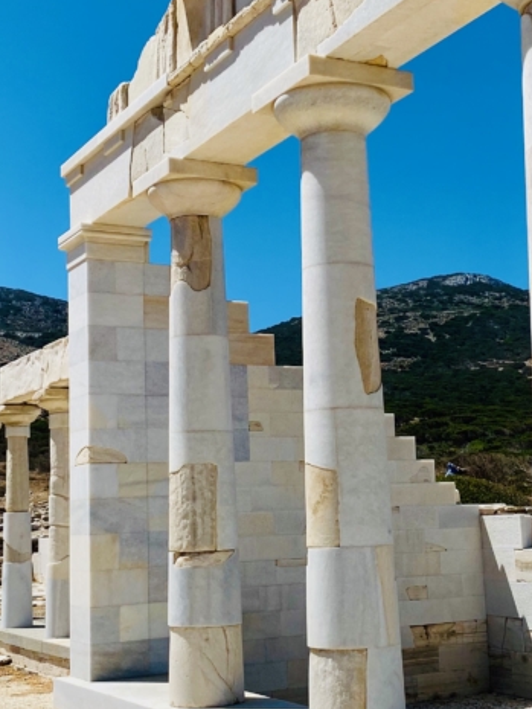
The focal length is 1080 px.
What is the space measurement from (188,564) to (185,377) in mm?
1526

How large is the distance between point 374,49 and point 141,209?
4202 millimetres

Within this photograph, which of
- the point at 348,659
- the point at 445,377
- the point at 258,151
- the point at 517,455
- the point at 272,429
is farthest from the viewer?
the point at 445,377

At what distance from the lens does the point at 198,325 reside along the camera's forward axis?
29.4ft

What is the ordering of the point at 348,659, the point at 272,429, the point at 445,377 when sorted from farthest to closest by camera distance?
the point at 445,377, the point at 272,429, the point at 348,659

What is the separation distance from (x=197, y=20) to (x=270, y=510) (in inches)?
210

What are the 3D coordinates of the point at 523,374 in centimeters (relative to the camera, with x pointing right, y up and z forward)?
(1457, -112, 6028)

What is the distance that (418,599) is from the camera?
12343 mm

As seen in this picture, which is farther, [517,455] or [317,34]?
[517,455]

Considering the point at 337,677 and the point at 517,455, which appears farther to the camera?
the point at 517,455

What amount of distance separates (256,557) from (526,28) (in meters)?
7.47

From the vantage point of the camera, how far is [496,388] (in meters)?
55.7

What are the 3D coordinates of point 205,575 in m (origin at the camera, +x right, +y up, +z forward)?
(-0.49, -1.78, 8.67)

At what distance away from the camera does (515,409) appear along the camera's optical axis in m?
48.0

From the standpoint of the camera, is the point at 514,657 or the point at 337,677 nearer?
the point at 337,677

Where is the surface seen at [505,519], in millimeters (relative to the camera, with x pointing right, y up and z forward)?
(2858, -1963, 12723)

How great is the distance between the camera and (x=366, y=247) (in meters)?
7.27

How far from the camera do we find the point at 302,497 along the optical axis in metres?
12.3

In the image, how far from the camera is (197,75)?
9096 millimetres

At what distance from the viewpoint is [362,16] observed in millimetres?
6745

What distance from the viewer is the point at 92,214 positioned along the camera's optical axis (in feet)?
36.5

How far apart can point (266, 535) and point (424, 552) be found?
197cm

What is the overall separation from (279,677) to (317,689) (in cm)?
503
